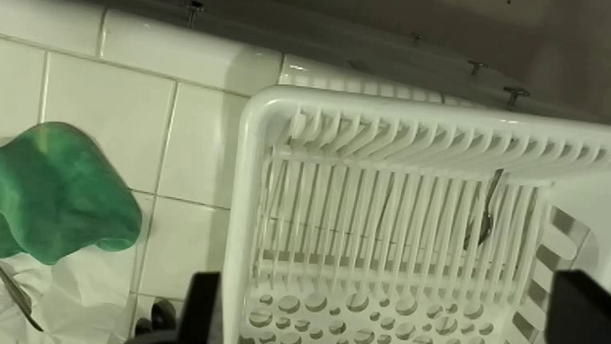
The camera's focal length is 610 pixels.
<question>Depth to the slim dark utensil at (x=484, y=229), please.
Options: 24.3 inches | 12.5 inches</question>
<answer>24.3 inches</answer>
<question>If I'm looking through this camera, how far away is the spot at pixel (x=99, y=12)?
Options: 3.3 inches | 6.0 inches | 20.5 inches | 11.1 inches</question>
<answer>20.5 inches</answer>
<question>i need the depth for the spot at pixel (x=230, y=157)
Options: 12.7 inches | 7.1 inches | 4.0 inches | 22.7 inches</question>
<answer>22.7 inches</answer>
<question>nearer the camera? the spot at pixel (x=479, y=110) or the spot at pixel (x=171, y=14)
Options: the spot at pixel (x=171, y=14) | the spot at pixel (x=479, y=110)</question>
<answer>the spot at pixel (x=479, y=110)</answer>
<question>Order the spot at pixel (x=581, y=8) and the spot at pixel (x=489, y=172) by distance to the camera: which is closest?
Options: the spot at pixel (x=489, y=172) | the spot at pixel (x=581, y=8)</question>
<answer>the spot at pixel (x=489, y=172)</answer>
<question>what depth is the spot at pixel (x=526, y=330) at
Options: 37.7 inches | 16.6 inches | 11.0 inches | 25.0 inches</question>
<answer>25.0 inches</answer>
